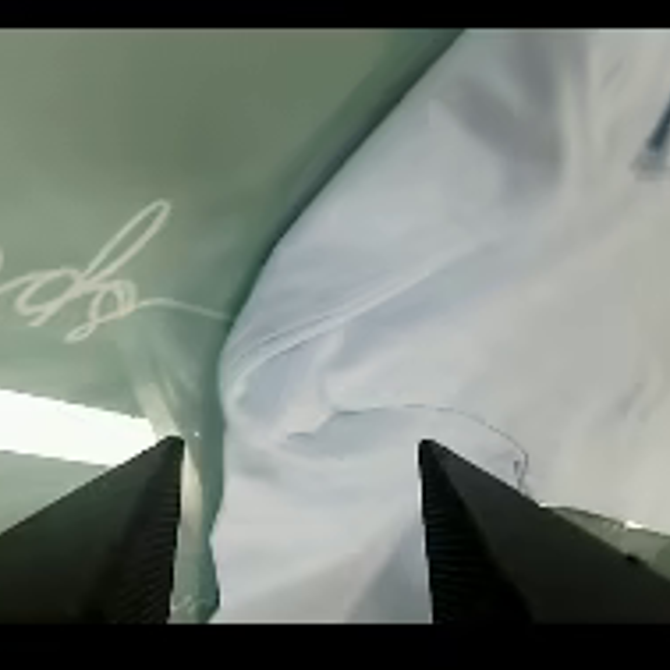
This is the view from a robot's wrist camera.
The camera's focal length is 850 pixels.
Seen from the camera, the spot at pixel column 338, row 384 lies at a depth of 30 centimetres.
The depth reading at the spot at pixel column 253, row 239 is 24 centimetres.
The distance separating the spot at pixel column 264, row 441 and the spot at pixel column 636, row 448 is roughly 29 centimetres.
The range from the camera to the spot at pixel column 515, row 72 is 27 centimetres.
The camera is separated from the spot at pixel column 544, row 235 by 33 centimetres.
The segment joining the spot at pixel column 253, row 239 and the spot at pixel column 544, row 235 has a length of 13 centimetres.
